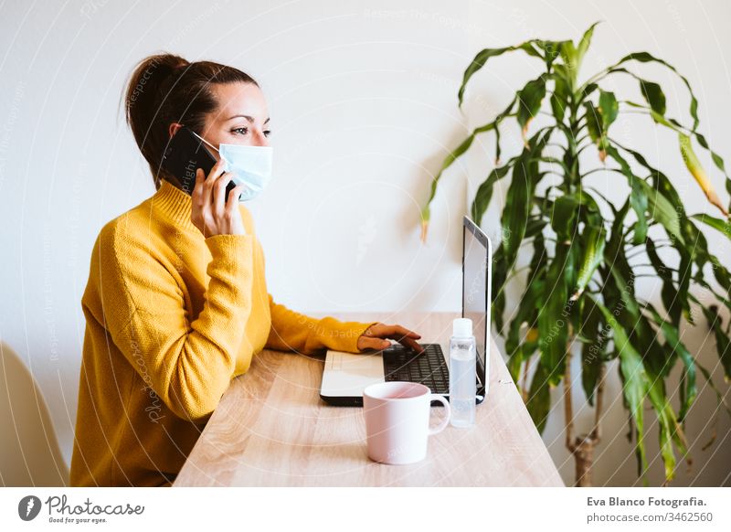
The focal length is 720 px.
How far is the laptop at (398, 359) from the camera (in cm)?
110.9
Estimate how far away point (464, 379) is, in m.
0.926
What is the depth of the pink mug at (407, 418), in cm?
80.5
